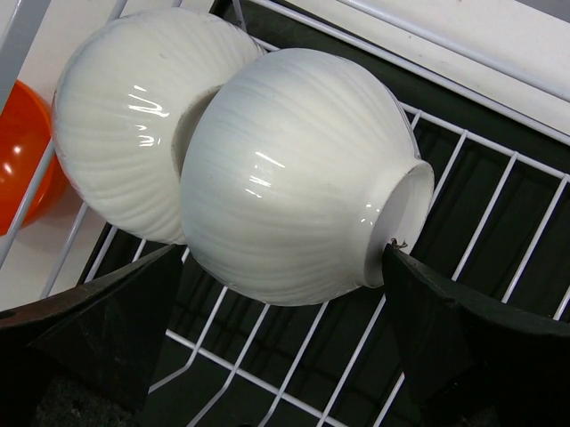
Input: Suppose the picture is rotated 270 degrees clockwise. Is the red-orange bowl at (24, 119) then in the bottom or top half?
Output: bottom
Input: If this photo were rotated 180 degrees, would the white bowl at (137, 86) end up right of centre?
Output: yes
